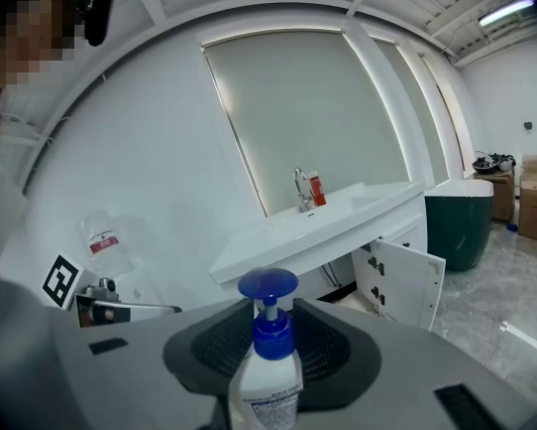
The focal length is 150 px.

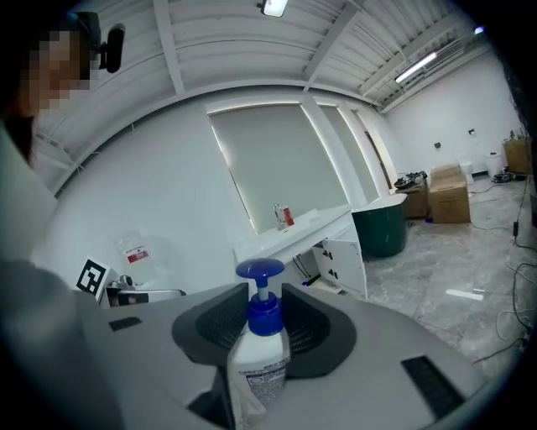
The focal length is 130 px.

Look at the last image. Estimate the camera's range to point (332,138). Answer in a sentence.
Point (332,138) appears at a camera distance of 177.2cm.

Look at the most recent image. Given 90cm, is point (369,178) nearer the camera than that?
No.

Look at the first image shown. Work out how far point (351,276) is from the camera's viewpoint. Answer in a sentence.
Point (351,276) has a depth from the camera of 104.1cm.

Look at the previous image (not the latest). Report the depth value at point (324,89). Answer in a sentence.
The depth of point (324,89) is 106.9cm.

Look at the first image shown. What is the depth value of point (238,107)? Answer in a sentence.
Point (238,107) lies at roughly 101.1cm from the camera.

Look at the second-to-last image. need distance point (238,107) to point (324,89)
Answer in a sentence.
A string stretched from point (238,107) to point (324,89) would measure 77.7cm.

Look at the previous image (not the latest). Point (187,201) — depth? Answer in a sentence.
The estimated depth of point (187,201) from the camera is 90.7cm.

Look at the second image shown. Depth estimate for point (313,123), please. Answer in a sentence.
The distance from the camera to point (313,123) is 184.2cm.

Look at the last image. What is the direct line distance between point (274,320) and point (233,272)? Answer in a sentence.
The distance separating point (274,320) and point (233,272) is roughly 119.9cm.

